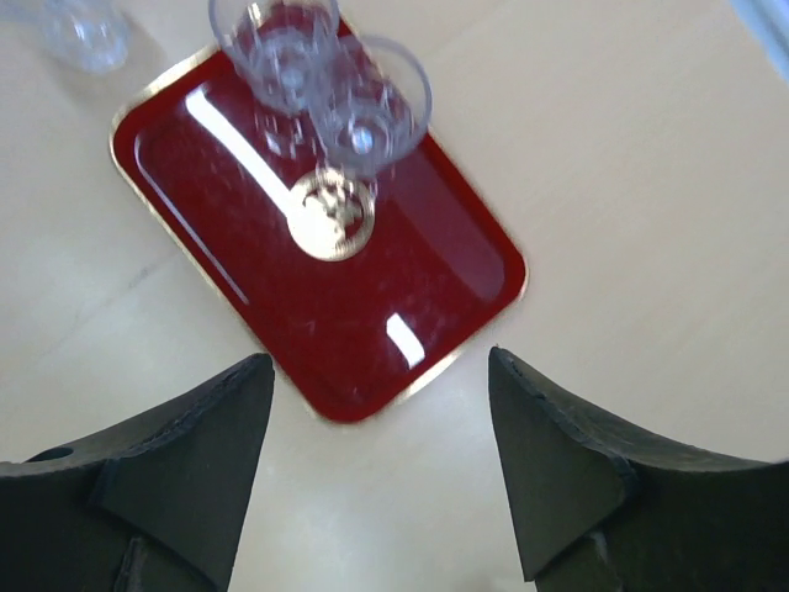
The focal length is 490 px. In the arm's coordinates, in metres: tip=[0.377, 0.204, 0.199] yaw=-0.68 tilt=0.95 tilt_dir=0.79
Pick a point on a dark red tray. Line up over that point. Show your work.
Dark red tray: pixel (363, 327)
Spot straight below the gripper: (352, 347)
Error right in the picture ≈ 0.006 m
Error up in the picture ≈ 0.013 m
Picture right, in the arm's axes = (cos(yaw), sin(yaw)) = (cos(-0.68), sin(-0.68)) = (0.778, -0.629)
Picture up, in the arm's axes = (-sin(yaw), cos(yaw)) = (0.629, 0.778)
Move = error right · picture right + error up · picture up = 0.006 · (0.778, -0.629) + 0.013 · (0.629, 0.778) = (0.013, 0.006) m
Target = tip + move = (0.377, 0.204) + (0.013, 0.006) = (0.390, 0.210) m
Length of the move = √(0.013² + 0.006²) = 0.014 m
Lined up to begin with (within 0.02 m)? 0.014 < 0.02, so yes
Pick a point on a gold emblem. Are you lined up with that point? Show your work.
Gold emblem: pixel (333, 216)
Spot straight below the gripper: (352, 347)
Error right in the picture ≈ -0.012 m
Error up in the picture ≈ 0.084 m
Picture right, in the arm's axes = (cos(yaw), sin(yaw)) = (cos(-0.68), sin(-0.68)) = (0.778, -0.629)
Picture up, in the arm's axes = (-sin(yaw), cos(yaw)) = (0.629, 0.778)
Move = error right · picture right + error up · picture up = -0.012 · (0.778, -0.629) + 0.084 · (0.629, 0.778) = (0.043, 0.073) m
Target = tip + move = (0.377, 0.204) + (0.043, 0.073) = (0.420, 0.277) m
Length of the move = √(0.043² + 0.073²) = 0.085 m
Lined up (within 0.02 m)? 0.085 ≥ 0.02, so no
